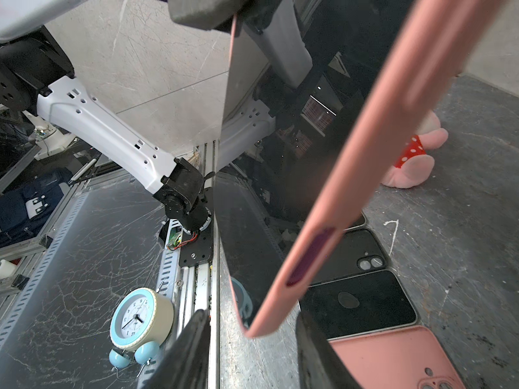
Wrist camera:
Does the pink plush toy sit left of your fingertips?
No.
In the image, should the pink case at [387, 359] move up or down to reach the pink plush toy?
up
If the robot moves its gripper to the right, does the gripper move away from the pink case at [387, 359]?
No.
Does a 200mm forward stroke of the gripper carry the fingertips past the pink plush toy?
No.
